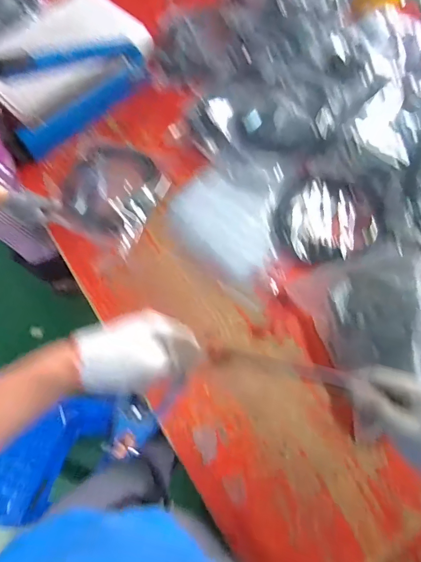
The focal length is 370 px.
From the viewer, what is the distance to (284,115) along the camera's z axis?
0.864 metres

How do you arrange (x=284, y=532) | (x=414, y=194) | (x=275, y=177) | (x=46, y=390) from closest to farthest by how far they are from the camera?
(x=46, y=390) → (x=284, y=532) → (x=414, y=194) → (x=275, y=177)

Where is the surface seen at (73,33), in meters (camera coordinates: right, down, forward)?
(-0.366, -0.660, 0.996)

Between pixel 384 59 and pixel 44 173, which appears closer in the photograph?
pixel 384 59

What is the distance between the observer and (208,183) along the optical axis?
911 millimetres

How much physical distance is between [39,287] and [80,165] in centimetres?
90.3

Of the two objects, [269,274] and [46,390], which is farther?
[269,274]

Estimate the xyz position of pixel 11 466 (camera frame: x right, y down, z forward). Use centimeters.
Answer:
(-48.1, 44.9, 90.3)

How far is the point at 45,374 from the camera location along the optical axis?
0.371 metres

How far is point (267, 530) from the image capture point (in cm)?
67.2

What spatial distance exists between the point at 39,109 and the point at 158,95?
0.299 metres

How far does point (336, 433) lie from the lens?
704 mm

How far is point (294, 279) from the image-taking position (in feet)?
2.679

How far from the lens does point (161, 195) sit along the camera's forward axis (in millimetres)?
885

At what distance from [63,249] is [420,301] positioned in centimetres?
74.3

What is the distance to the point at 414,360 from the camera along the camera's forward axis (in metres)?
0.654

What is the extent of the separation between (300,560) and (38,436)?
2.117ft

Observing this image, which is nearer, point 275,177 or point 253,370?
point 253,370

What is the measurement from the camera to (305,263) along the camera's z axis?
2.661 feet

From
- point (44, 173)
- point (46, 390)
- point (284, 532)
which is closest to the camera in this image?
point (46, 390)

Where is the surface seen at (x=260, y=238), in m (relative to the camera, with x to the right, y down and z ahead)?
(0.116, -0.098, 0.862)

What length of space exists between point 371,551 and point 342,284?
46.6cm

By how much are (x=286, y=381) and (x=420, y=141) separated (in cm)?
57.0
